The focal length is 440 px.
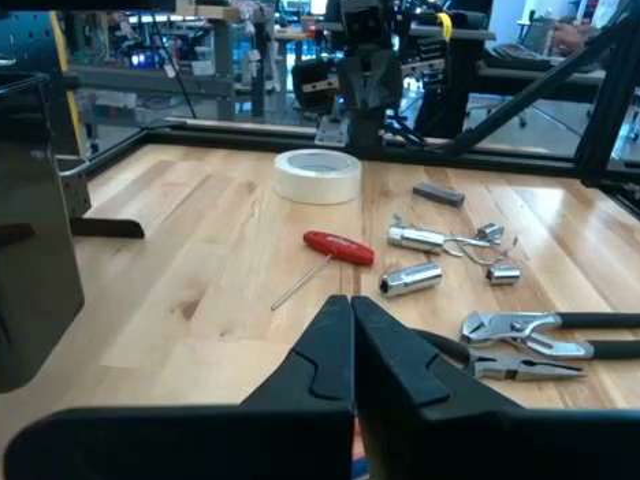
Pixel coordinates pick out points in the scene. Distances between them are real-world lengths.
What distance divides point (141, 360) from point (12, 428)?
0.079m

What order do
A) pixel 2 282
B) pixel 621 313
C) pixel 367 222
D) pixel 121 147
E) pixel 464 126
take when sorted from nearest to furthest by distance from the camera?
1. pixel 2 282
2. pixel 621 313
3. pixel 367 222
4. pixel 121 147
5. pixel 464 126

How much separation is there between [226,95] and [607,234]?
1.996 m

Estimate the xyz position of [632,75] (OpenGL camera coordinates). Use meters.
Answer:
(0.451, 0.237, -0.636)

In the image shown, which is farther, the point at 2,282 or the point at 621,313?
the point at 621,313

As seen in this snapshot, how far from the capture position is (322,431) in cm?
3.5

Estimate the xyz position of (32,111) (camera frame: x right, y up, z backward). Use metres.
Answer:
(-0.133, 0.059, -0.202)

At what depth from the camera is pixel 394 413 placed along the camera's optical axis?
0.068m

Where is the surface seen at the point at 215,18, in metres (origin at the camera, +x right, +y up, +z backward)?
(-0.480, 1.016, -2.028)

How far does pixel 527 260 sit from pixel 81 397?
0.417 meters

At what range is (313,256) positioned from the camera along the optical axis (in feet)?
1.454

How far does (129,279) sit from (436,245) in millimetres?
299

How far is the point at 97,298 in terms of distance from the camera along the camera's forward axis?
0.359 m

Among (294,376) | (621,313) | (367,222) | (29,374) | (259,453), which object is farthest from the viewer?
(367,222)

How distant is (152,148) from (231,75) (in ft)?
5.299

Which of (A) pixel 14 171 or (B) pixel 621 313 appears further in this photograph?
(B) pixel 621 313

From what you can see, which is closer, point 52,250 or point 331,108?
point 52,250

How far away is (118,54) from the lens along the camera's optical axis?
2.519 m

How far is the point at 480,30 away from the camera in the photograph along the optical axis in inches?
45.00

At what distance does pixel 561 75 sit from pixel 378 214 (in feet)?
1.235

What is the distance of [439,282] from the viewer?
0.413 m

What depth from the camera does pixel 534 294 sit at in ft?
1.321

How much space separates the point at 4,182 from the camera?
186 millimetres
